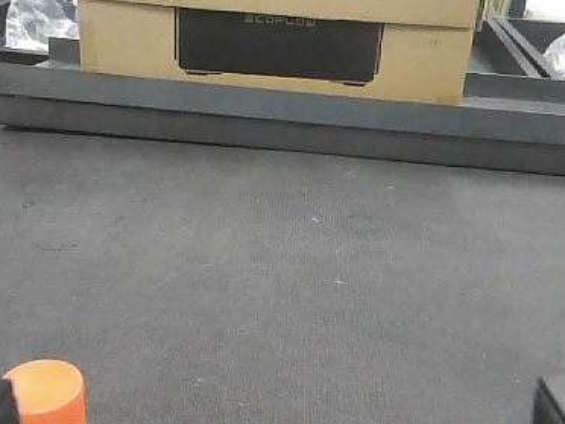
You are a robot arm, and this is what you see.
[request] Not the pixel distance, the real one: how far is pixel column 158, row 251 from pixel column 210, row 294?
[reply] approximately 82 millimeters
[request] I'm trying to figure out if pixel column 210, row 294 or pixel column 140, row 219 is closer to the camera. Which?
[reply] pixel column 210, row 294
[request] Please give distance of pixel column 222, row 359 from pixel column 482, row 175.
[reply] approximately 455 millimeters
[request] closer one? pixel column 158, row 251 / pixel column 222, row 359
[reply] pixel column 222, row 359
